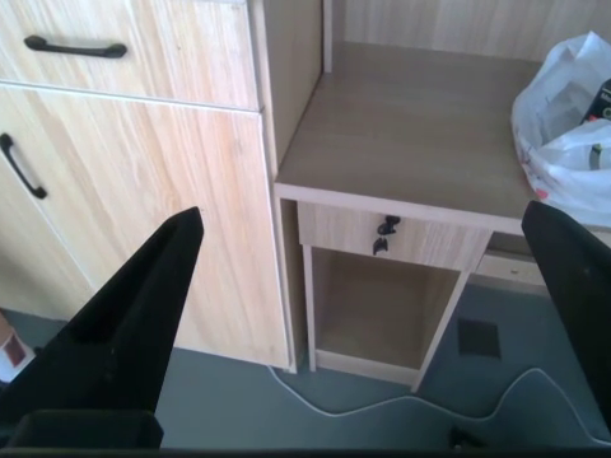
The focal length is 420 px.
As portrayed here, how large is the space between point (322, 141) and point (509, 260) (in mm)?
317

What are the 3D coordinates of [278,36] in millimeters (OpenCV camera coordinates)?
(-30, -216, 475)

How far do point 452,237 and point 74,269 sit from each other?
0.712m

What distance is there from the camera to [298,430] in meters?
0.935

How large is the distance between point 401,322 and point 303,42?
26.04 inches

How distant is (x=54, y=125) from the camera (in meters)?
0.568

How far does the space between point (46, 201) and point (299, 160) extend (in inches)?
16.83

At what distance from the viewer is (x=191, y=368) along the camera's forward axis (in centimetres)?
102.5

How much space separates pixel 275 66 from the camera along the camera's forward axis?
489 mm

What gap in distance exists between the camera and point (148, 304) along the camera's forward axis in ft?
0.316

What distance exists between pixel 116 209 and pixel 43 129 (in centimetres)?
14.8

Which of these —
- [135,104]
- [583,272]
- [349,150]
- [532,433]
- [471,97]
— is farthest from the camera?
[532,433]

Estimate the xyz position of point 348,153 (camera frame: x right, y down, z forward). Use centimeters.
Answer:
(6.1, -10.7, 59.7)

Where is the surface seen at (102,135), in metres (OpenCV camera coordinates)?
(-0.267, -0.123, 0.563)

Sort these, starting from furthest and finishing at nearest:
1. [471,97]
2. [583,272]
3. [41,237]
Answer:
[41,237] → [471,97] → [583,272]

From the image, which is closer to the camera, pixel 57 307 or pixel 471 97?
pixel 471 97

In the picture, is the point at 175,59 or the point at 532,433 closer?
the point at 175,59

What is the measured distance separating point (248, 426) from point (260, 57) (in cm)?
80.2

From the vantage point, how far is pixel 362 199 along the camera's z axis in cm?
54.3

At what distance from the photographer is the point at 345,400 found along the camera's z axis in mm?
974

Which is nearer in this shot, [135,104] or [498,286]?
[135,104]

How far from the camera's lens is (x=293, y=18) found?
1.715 ft

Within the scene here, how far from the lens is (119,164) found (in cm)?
59.5
